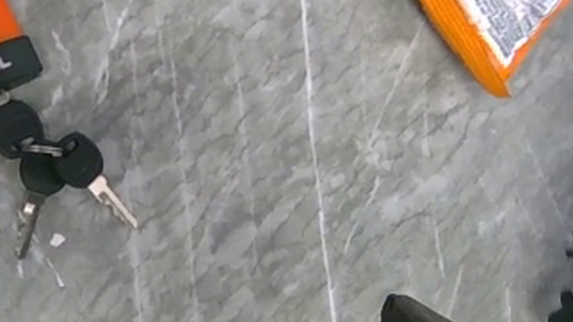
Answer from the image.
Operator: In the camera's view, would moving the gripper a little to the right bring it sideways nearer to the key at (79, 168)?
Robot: no
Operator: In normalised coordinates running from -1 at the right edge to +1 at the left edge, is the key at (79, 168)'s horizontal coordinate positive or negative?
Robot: positive
